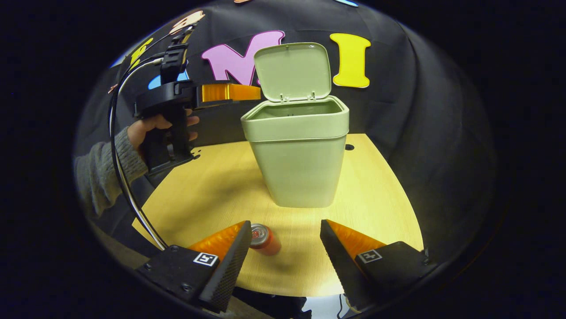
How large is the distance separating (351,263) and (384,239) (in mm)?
289

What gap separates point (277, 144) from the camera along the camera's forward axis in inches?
9.86

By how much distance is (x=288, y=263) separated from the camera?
0.777ft

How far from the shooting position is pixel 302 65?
28.6 cm

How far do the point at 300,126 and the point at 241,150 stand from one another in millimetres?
532

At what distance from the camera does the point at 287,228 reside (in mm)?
318

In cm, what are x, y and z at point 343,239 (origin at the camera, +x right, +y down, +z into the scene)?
(5.1, 7.2, 9.7)

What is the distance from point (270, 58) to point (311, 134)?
282 millimetres

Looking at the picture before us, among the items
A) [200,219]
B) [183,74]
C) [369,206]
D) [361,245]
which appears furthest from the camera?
[183,74]

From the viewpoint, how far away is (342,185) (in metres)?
0.408

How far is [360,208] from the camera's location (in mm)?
324

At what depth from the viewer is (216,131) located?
0.713 metres

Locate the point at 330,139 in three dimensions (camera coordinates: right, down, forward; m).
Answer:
(0.078, -0.046, 0.226)

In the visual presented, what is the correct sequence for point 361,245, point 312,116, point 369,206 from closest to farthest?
point 361,245 < point 312,116 < point 369,206

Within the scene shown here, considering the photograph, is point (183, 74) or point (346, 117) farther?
point (183, 74)

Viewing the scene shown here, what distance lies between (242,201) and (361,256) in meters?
0.402

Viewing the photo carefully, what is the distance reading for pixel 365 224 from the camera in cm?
28.0

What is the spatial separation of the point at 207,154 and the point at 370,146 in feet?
2.810

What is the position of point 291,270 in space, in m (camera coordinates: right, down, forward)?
(0.017, 0.257, 0.220)

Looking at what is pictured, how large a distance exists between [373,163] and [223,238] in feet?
1.790

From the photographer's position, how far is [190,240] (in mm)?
294

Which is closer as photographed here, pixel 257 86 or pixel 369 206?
pixel 369 206

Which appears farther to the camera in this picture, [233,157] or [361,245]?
[233,157]
